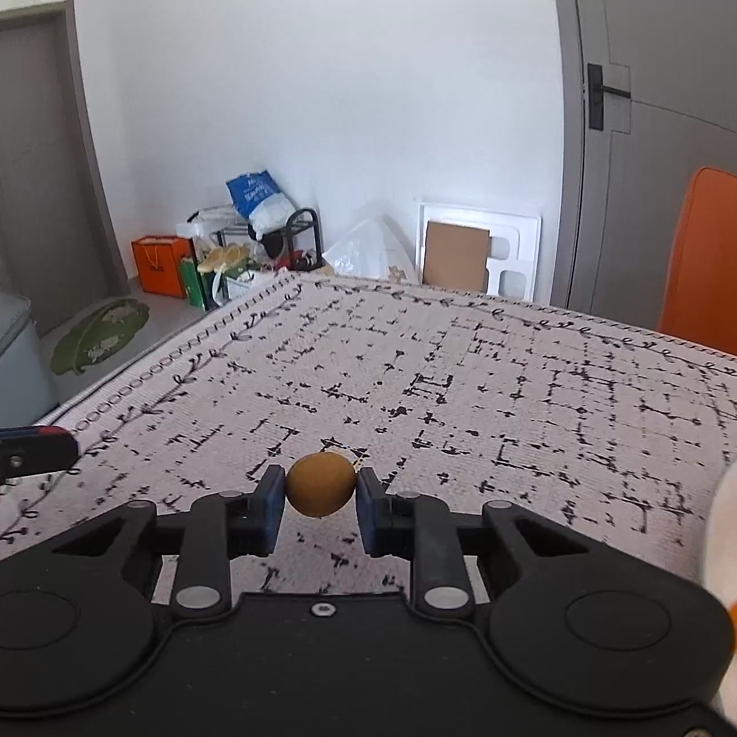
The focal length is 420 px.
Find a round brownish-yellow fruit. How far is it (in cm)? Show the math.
Location: (318, 479)
Edges: (320, 452), (320, 517)
Size in the image = 517 - 452 = 65 px
True size ≈ 2.1 cm
Depth = focal length × true size / size in the image = 420 × 2.1 / 65 = 13.6 cm
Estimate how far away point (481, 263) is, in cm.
144.7
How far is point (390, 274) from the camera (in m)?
1.440
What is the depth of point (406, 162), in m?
1.451
